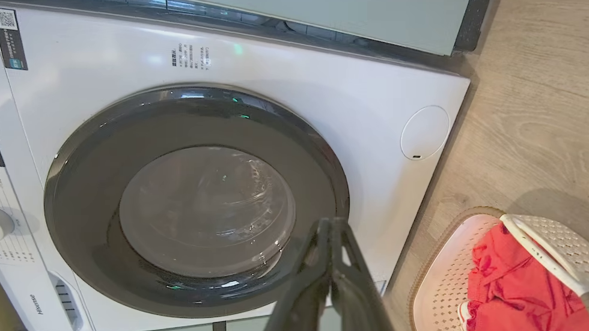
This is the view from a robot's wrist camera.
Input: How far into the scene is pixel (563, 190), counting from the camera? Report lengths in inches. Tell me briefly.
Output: In camera coordinates, pixel (563, 190) has a depth of 15.0 in.
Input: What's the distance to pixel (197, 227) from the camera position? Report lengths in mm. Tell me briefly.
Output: The estimated depth of pixel (197, 227) from the camera is 578 mm.
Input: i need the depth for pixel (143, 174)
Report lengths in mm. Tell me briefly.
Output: Measured from the camera, pixel (143, 174) is 491 mm away.
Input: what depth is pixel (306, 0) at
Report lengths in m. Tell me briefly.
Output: From the lens, pixel (306, 0) is about 0.428 m away.
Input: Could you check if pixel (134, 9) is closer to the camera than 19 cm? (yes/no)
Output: No.
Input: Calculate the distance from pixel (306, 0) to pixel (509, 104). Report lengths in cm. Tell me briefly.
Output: Between pixel (306, 0) and pixel (509, 104), the distance is 37.9 cm.
